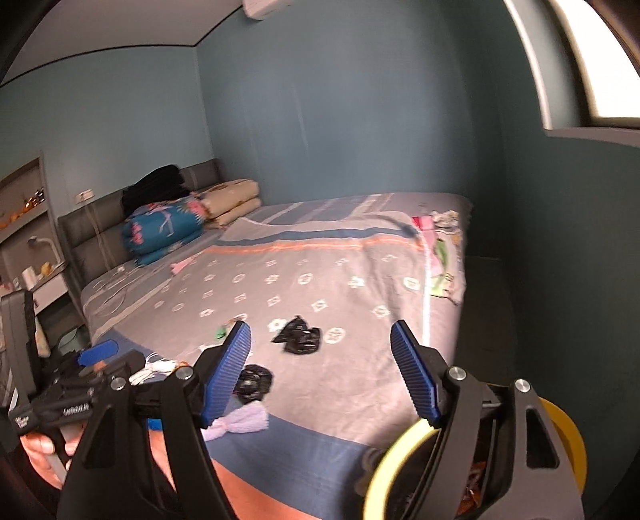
1. closest to cam between the lilac wrapper seen at (240,420) and the yellow-rimmed bin seen at (394,456)? Reply in plain English.
Between the lilac wrapper seen at (240,420) and the yellow-rimmed bin seen at (394,456), the one that comes first in depth is the yellow-rimmed bin.
2. Find the distance between the spot at (442,121) and the camera. Round it. Reply in plain English.
The z-distance from the camera to the spot at (442,121) is 124 cm.
3. Quick one: how much further out is the spot at (166,244) than the narrow floor strip seen at (484,320)? Round it. Reply in plain English.
Seen from the camera, the spot at (166,244) lies further off than the narrow floor strip seen at (484,320) by about 49 cm.
4. distance from camera to the bed seen at (340,256)? Round it. Reply in plain English.
The bed seen at (340,256) appears at a camera distance of 81 cm.
